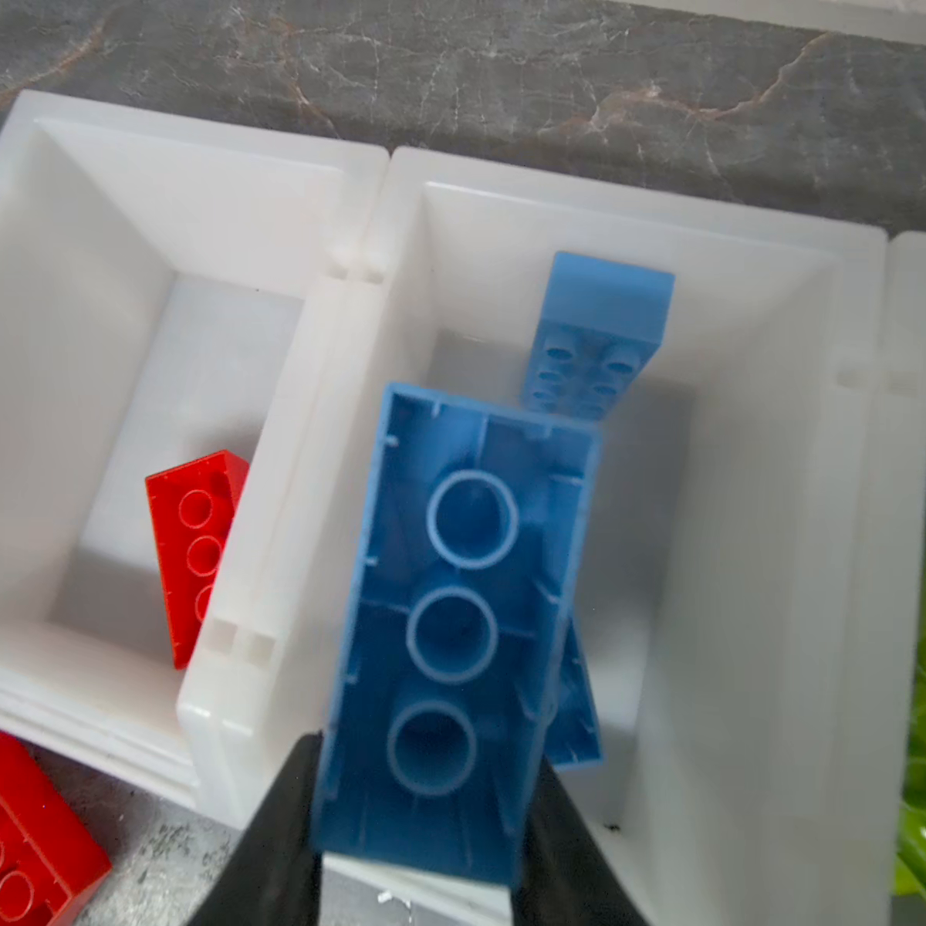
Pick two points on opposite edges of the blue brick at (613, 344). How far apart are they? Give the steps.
True size: about 3.1 cm
Edges: (538, 328), (654, 353)
Size in pixels = sqrt((654 - 538)^2 + (353 - 328)^2) = 119 px
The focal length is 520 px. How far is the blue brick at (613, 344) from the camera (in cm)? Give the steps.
Depth = focal length * true size / size in pixels = 520 * 3.1 / 119 = 13.5 cm
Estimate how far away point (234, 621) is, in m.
0.117
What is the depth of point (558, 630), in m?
0.073
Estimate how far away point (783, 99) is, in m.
0.217
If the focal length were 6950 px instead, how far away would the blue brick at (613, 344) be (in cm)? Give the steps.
Depth = focal length * true size / size in pixels = 6950 * 3.1 / 119 = 181.1 cm
